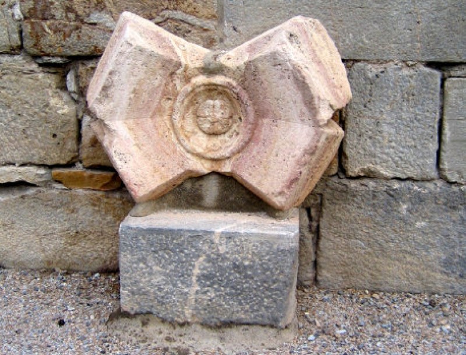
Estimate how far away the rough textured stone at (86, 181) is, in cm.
224.0
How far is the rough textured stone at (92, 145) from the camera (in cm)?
220.3
